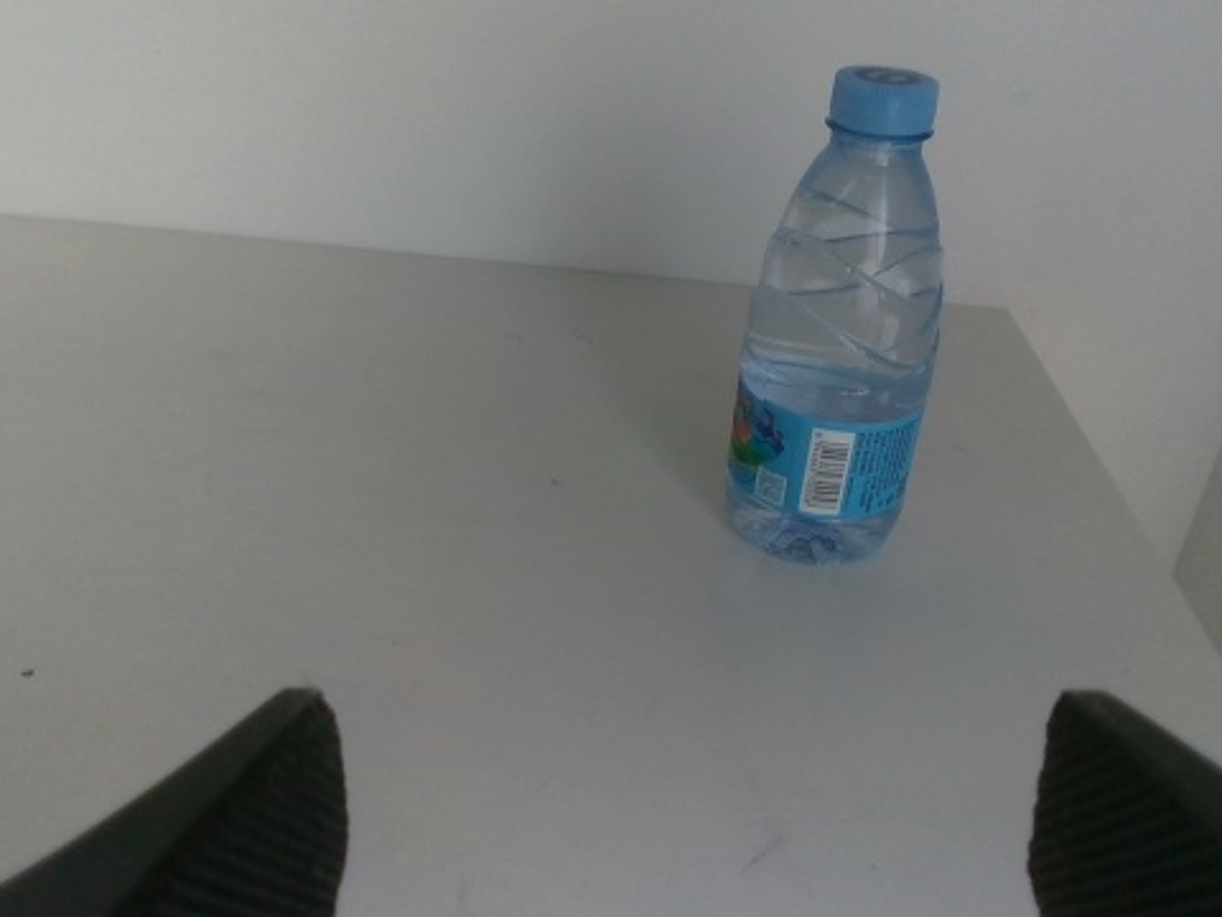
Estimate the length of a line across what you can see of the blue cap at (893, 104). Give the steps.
Actual span ≈ 3.0 cm
Opposite edges: (834, 94), (935, 111)
Span in pixels = √((935 - 834)² + (111 - 94)²) = 102 px
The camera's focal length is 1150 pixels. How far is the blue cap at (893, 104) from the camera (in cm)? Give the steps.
Depth = focal length · actual span / span in pixels = 1150 · 3.0 / 102 = 33.8 cm
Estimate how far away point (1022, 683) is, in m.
0.373
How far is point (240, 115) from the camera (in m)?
0.598
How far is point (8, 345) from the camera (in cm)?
50.4
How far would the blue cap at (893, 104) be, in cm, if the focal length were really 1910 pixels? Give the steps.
Depth = focal length · actual span / span in pixels = 1910 · 3.0 / 102 = 56.2 cm
